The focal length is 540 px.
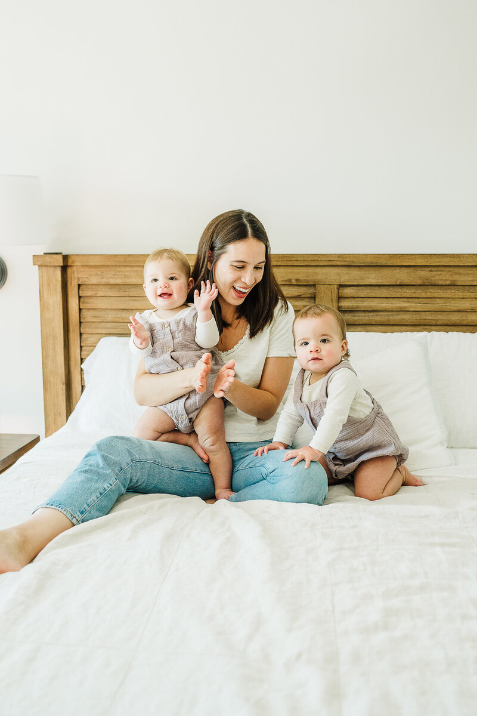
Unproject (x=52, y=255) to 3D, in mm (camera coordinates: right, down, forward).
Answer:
(-750, -413, 2199)

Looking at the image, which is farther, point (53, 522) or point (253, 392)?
point (253, 392)

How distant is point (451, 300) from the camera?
2117mm

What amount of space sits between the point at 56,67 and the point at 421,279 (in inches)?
66.7

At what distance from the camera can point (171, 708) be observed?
631mm

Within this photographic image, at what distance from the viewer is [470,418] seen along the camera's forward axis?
1.76m

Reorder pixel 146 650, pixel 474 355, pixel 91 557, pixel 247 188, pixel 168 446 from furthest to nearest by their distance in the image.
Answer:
pixel 247 188 > pixel 474 355 > pixel 168 446 > pixel 91 557 > pixel 146 650

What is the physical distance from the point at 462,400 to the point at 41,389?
5.64 ft

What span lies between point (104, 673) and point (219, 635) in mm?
157

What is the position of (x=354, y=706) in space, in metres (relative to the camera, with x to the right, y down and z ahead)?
(0.14, 0.41, 0.64)

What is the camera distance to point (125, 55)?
7.15 ft

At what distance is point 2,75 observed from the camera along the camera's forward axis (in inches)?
87.9

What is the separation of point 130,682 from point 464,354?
1.57m

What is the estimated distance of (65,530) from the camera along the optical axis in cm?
106

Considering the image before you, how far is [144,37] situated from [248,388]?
5.18 feet

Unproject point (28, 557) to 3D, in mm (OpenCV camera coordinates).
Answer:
(-379, 360, 983)

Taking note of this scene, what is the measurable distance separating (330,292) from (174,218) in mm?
709

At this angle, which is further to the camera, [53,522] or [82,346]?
[82,346]

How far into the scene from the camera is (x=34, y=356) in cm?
238

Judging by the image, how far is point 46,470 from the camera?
58.4 inches

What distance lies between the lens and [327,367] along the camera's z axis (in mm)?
1421

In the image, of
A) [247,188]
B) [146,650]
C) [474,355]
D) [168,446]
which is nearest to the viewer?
[146,650]

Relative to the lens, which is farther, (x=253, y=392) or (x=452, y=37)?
(x=452, y=37)
